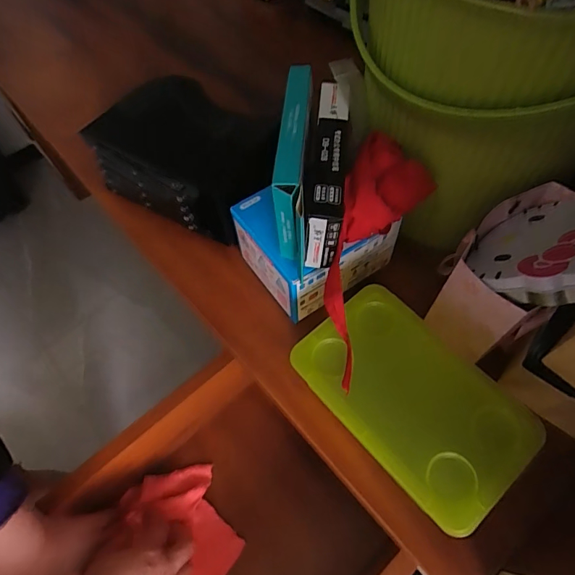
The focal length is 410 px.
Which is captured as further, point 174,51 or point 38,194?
point 38,194

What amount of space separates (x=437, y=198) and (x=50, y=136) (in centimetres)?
56.4

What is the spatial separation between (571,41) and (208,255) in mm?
379

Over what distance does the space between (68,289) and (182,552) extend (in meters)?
1.600

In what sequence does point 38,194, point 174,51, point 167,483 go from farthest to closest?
point 38,194 > point 174,51 > point 167,483

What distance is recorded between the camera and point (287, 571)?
534mm

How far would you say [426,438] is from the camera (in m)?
0.288

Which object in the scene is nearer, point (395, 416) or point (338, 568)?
point (395, 416)

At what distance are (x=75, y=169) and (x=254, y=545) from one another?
0.564 metres

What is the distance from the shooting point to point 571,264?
26.5 cm

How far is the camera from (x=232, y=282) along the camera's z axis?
0.462 meters

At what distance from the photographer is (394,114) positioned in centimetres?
35.9

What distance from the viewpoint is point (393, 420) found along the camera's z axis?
0.971 ft

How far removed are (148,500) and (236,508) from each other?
0.124m

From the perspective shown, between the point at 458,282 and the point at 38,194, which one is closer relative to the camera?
the point at 458,282

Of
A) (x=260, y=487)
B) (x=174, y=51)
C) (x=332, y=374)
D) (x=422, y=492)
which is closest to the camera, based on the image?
(x=422, y=492)

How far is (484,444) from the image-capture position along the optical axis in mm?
283

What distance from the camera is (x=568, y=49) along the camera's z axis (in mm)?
261

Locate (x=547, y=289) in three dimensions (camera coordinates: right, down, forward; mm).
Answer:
(170, 1, 269)

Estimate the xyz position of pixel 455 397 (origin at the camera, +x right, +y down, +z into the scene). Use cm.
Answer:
(12.3, 8.0, 29.9)

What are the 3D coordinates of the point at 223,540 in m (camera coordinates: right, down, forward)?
(-0.074, 0.292, 0.473)

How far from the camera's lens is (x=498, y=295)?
0.299 meters

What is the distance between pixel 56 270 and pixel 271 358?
1.597 m
